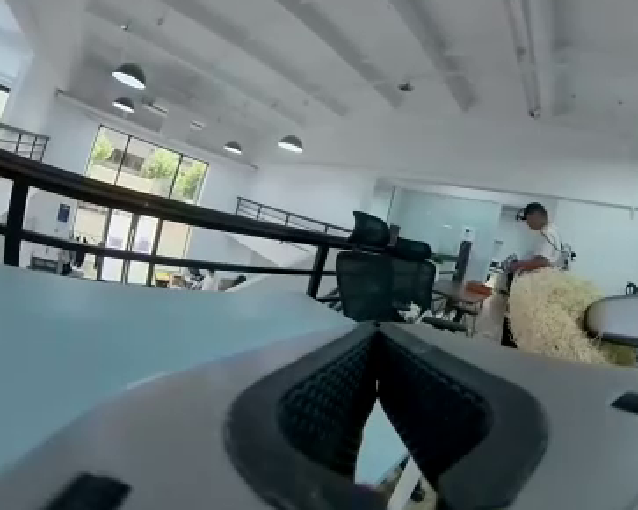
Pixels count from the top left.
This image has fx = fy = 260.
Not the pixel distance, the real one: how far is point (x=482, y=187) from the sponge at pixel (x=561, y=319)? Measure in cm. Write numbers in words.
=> four hundred twenty centimetres
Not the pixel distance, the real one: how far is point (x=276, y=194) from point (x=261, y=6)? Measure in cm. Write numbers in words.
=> four hundred twenty-eight centimetres
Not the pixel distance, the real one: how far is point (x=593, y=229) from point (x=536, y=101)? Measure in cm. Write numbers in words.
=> two hundred two centimetres
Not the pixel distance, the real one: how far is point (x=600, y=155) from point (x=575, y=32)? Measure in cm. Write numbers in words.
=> one hundred ninety-eight centimetres
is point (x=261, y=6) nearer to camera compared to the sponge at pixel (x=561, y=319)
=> no
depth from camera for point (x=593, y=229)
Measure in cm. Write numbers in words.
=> two hundred forty-two centimetres
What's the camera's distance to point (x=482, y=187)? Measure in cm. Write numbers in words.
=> three hundred forty-four centimetres
